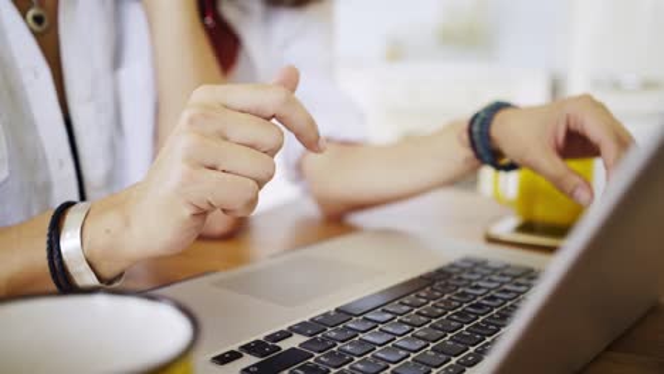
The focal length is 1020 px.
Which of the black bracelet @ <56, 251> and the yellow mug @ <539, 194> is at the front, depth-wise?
The black bracelet is the nearer one.

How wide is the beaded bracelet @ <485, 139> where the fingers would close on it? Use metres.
Best guess: 0.057 m.

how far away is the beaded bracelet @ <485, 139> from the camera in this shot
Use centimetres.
92.9 cm, roughly.

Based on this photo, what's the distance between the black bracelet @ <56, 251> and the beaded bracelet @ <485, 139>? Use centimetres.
Around 40.8 cm, point to point.

